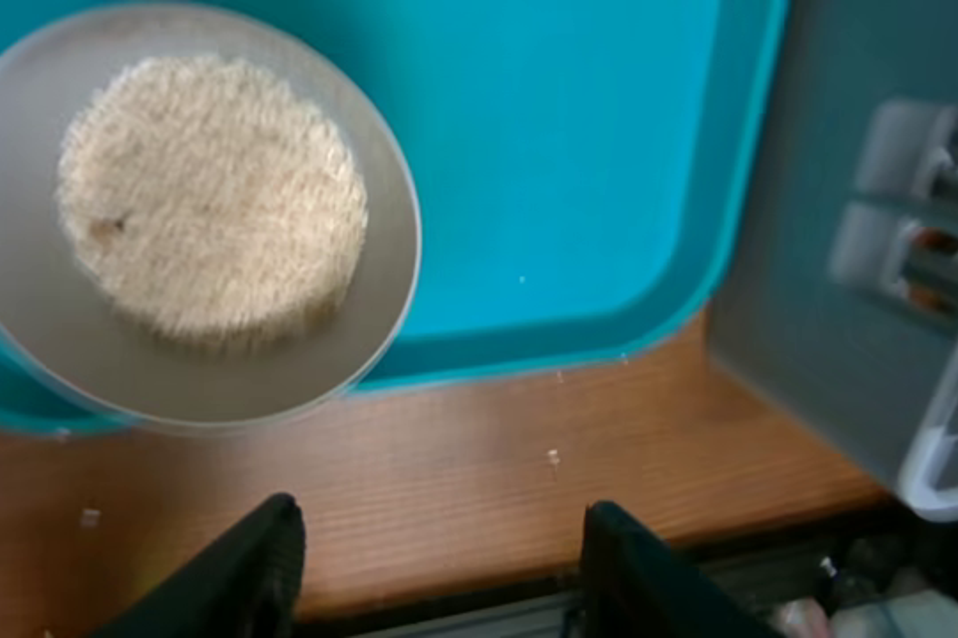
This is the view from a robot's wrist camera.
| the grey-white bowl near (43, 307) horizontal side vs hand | left |
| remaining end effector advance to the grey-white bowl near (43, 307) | 3 in |
